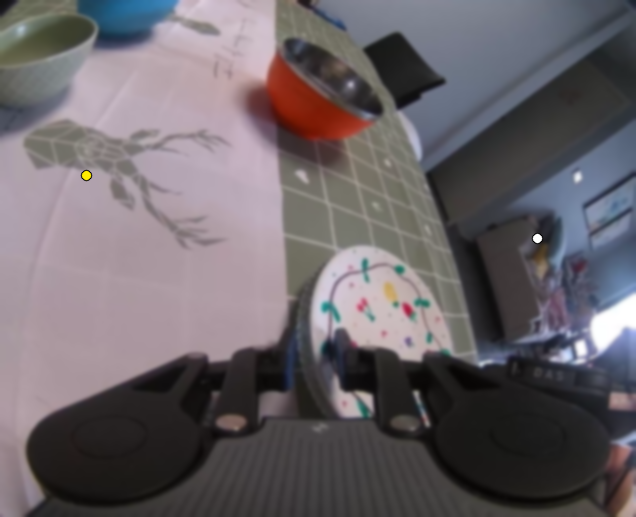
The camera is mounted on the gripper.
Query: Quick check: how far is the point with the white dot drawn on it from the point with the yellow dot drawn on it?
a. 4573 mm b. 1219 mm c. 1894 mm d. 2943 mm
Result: d.
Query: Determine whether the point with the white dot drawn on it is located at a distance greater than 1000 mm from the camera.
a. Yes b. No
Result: a.
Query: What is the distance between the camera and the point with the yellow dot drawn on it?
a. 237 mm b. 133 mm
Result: b.
